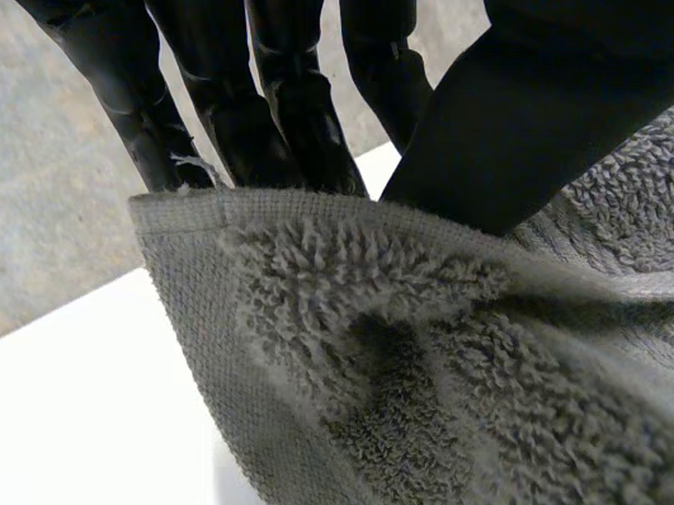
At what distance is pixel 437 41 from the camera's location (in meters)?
0.540

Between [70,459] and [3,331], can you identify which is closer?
[70,459]

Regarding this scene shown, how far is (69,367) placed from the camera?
34.8 cm

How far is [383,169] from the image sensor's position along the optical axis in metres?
0.475

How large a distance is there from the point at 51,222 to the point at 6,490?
0.292 metres

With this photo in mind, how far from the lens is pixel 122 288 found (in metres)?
0.461

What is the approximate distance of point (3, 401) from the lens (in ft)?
1.128

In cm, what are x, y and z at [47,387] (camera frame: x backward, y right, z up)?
(-33.3, -19.1, -9.0)

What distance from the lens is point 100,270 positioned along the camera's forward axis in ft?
1.632

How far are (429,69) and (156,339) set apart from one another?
0.403 meters

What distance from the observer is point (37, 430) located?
28.4 cm

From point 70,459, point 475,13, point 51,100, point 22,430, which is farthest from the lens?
point 475,13

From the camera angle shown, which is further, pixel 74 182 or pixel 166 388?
pixel 74 182

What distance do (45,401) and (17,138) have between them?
0.253m

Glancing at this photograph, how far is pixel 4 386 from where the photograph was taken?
370 millimetres

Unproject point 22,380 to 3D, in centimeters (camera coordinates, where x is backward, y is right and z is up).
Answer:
(-36.5, -22.8, -9.3)

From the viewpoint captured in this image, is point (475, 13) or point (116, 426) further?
point (475, 13)

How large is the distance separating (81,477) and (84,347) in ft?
0.537

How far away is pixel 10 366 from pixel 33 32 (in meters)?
0.277

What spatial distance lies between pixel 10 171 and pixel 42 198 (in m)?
0.032

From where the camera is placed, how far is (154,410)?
0.250 metres

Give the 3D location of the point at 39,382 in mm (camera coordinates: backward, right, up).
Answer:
(-347, -205, -90)

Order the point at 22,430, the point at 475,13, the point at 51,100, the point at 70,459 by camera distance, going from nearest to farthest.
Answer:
the point at 70,459 < the point at 22,430 < the point at 51,100 < the point at 475,13
